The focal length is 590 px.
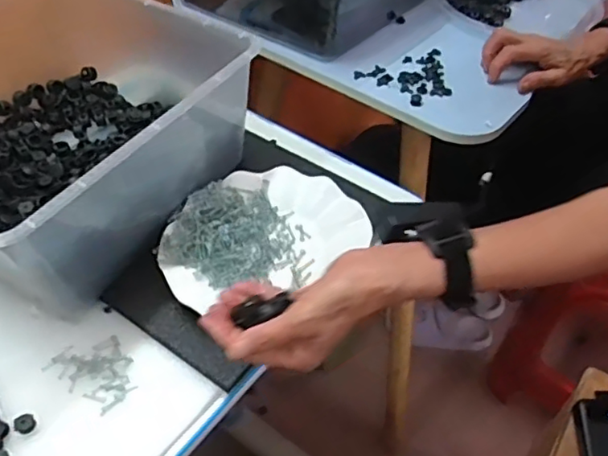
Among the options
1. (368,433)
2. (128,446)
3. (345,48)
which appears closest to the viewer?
(128,446)

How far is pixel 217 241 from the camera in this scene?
0.558m

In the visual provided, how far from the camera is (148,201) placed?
0.558 m

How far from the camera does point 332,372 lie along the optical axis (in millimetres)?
1209

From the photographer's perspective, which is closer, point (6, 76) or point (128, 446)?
point (128, 446)

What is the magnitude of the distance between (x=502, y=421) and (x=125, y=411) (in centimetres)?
91.4

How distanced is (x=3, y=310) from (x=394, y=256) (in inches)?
14.25

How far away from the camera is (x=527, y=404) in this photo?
1.152m

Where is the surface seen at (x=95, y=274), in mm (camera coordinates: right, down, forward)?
(-174, 38, 528)

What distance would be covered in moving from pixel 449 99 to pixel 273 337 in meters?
0.376

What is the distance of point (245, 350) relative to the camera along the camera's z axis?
1.359 feet

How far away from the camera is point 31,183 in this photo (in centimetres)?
62.4

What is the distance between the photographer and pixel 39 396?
0.504m

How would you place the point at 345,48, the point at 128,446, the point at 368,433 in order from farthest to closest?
1. the point at 368,433
2. the point at 345,48
3. the point at 128,446

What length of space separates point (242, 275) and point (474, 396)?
2.764ft

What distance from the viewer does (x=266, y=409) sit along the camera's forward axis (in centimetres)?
120.7

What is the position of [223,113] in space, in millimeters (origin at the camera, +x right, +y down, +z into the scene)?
(-80, -118, 616)

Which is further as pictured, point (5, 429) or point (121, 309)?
point (121, 309)

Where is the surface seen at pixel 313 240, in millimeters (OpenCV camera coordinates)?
(11, 11, 581)

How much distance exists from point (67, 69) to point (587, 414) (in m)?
0.721

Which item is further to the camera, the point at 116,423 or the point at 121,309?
the point at 121,309

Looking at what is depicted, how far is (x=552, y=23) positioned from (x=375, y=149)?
0.544 m

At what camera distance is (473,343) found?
48.30 inches
